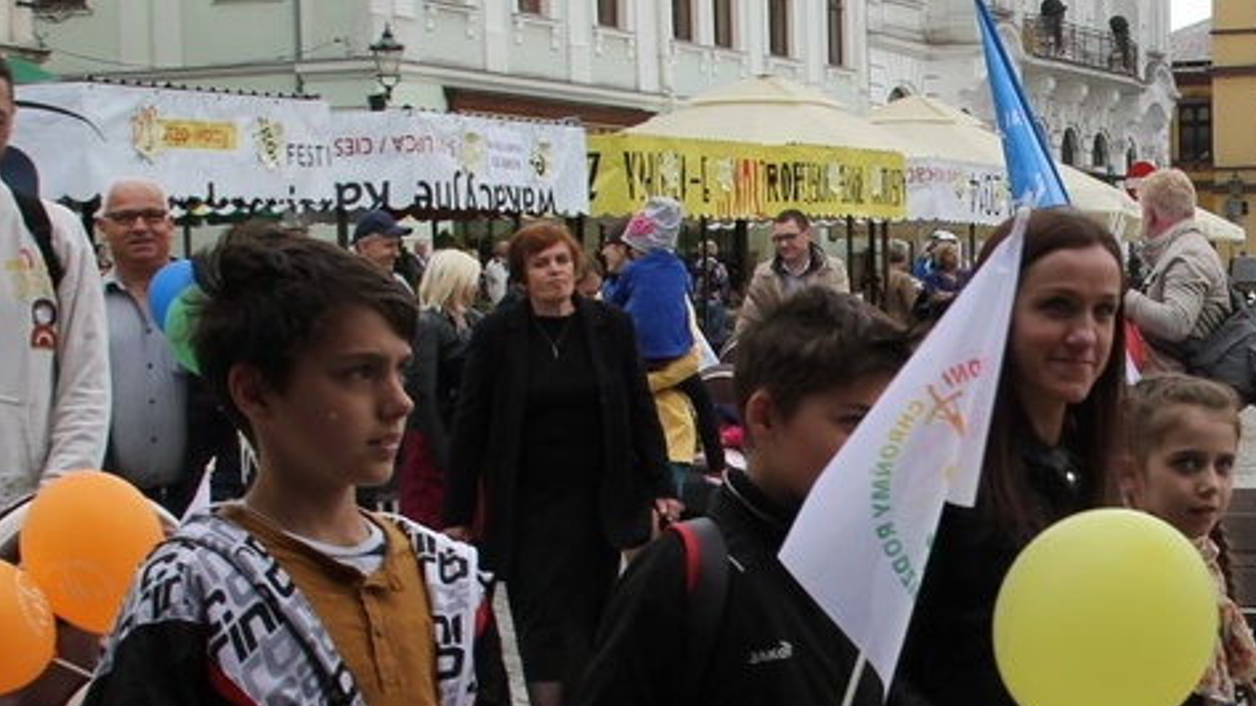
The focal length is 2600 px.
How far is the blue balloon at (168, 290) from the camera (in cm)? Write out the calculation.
Edge pixels: (190, 261), (151, 320)
Real span ≈ 18.8 cm
Span in pixels = √((190 - 151)² + (320 - 261)²) = 71 px
Distance = focal length · real span / span in pixels = 2600 · 18.8 / 71 = 688.5 cm
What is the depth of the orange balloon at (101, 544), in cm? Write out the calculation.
Edge pixels: (132, 485), (54, 615)
Real span ≈ 25.8 cm
Span in pixels = √((132 - 54)² + (615 - 485)²) = 152 px
Distance = focal length · real span / span in pixels = 2600 · 25.8 / 152 = 441.3 cm
